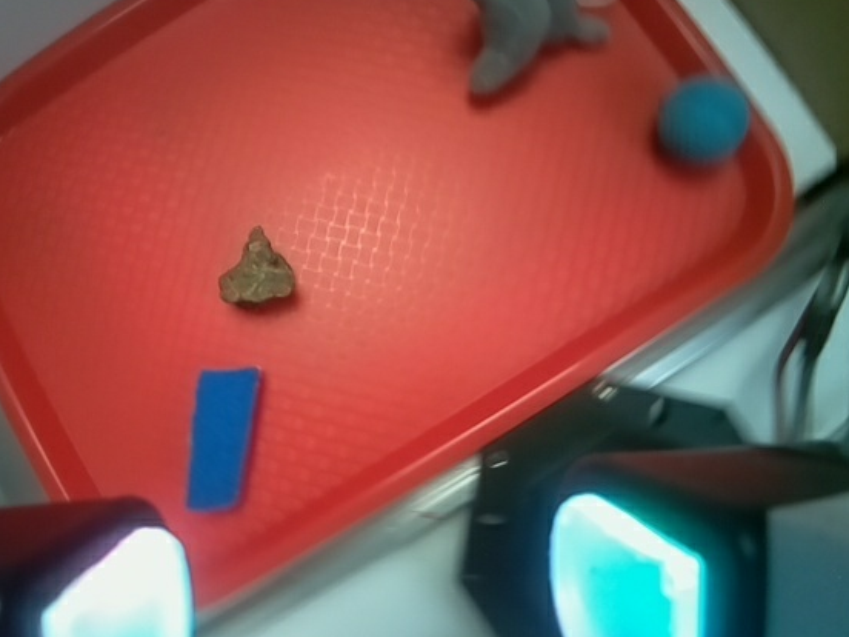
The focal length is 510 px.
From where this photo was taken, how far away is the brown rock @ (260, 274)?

23.7 cm

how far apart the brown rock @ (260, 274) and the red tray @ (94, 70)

17.0 cm

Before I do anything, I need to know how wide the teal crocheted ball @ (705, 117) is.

4.3 cm

